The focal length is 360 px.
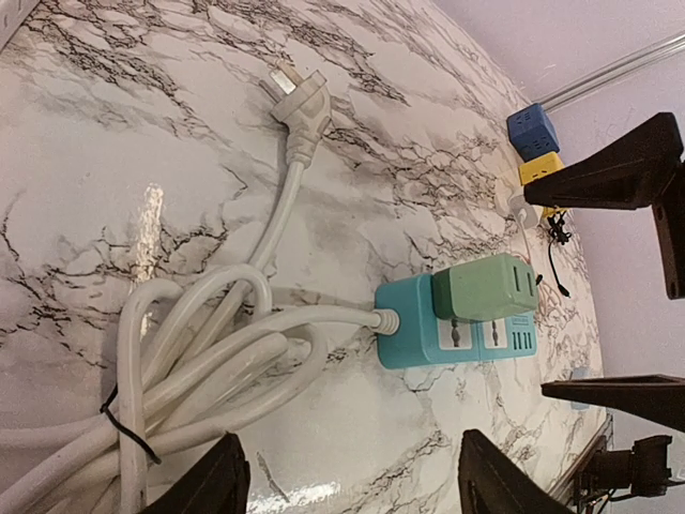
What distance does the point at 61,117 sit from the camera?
11.0 centimetres

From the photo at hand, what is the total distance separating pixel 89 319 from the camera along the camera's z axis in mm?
106

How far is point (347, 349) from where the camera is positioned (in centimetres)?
18.0

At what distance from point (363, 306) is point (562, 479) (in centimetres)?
37.7

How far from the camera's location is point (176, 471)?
0.110 metres

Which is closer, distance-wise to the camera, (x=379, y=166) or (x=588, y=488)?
(x=379, y=166)

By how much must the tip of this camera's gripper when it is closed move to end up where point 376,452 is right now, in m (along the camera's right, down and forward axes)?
(0.013, 0.046, 0.081)

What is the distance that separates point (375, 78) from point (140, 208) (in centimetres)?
22.0

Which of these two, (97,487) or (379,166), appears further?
(379,166)

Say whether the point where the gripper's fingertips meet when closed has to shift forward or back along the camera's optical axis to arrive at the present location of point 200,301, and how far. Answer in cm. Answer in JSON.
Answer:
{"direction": "forward", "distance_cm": 2.3}

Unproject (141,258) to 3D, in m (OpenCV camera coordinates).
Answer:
(-0.081, -0.002, 0.125)

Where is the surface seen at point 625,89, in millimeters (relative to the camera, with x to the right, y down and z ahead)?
(638, -403, 600)

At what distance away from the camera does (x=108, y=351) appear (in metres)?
0.108

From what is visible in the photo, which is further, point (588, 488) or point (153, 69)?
point (588, 488)

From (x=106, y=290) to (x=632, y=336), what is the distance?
31.66 inches

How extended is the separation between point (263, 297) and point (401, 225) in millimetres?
128

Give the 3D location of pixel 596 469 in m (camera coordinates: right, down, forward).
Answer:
(0.365, 0.303, 0.388)

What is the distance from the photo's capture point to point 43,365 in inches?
3.54

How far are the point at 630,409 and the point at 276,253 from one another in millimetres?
168

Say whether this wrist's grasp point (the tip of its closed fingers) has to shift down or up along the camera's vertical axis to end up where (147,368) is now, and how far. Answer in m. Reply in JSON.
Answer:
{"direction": "up", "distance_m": 0.021}

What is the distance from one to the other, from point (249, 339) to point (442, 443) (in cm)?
15.7

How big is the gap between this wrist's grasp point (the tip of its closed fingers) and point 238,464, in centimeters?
3.3

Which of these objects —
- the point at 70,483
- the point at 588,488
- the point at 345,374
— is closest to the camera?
the point at 70,483

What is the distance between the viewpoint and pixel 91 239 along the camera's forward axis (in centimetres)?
11.3

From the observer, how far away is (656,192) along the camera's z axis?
0.133 meters

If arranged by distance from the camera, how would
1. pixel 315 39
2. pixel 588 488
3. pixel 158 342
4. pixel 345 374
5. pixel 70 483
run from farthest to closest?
pixel 588 488 → pixel 315 39 → pixel 345 374 → pixel 158 342 → pixel 70 483

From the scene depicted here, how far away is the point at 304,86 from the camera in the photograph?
16.6 centimetres
